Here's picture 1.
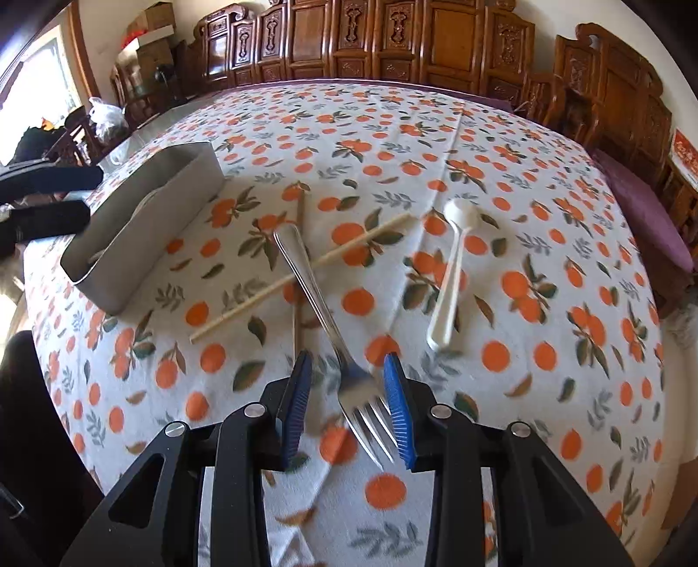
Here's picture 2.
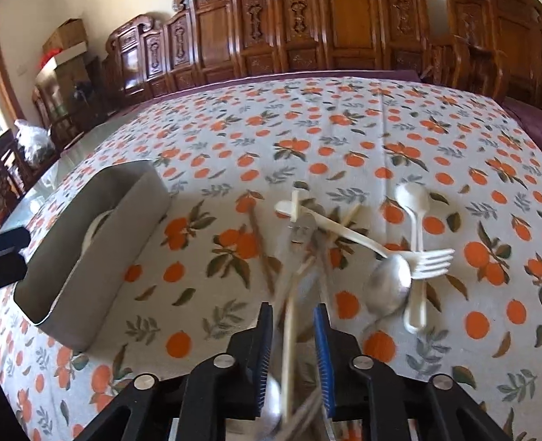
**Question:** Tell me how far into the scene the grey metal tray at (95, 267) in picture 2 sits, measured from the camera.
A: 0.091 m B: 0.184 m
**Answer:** B

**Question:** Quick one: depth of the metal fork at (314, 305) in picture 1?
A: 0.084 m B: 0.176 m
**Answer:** B

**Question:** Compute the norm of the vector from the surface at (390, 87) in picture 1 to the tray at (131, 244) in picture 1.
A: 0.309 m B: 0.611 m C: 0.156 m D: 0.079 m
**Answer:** B

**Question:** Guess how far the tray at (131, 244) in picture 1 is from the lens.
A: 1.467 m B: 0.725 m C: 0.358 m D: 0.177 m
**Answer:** D

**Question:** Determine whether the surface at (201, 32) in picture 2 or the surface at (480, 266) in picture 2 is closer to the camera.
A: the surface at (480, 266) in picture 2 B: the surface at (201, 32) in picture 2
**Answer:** A

